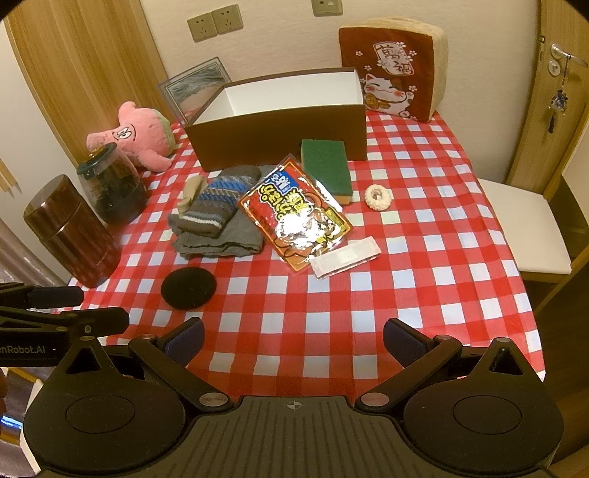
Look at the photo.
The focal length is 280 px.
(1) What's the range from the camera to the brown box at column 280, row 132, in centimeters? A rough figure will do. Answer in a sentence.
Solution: The brown box at column 280, row 132 appears at a camera distance of 46 centimeters.
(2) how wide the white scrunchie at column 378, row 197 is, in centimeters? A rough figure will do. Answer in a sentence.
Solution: The true width of the white scrunchie at column 378, row 197 is 5 centimeters.
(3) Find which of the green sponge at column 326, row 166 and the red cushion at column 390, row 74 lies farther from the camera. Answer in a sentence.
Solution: Comparing the red cushion at column 390, row 74 and the green sponge at column 326, row 166, the more distant object is the red cushion.
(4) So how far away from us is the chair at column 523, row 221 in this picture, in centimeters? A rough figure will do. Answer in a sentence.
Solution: Seen from the camera, the chair at column 523, row 221 lies at a depth of 70 centimeters.
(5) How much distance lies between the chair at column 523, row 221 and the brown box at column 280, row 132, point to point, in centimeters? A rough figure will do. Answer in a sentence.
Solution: distance from the chair at column 523, row 221 to the brown box at column 280, row 132 is roughly 85 centimeters
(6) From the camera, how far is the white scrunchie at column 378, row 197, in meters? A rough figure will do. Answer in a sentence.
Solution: Seen from the camera, the white scrunchie at column 378, row 197 lies at a depth of 0.43 meters.
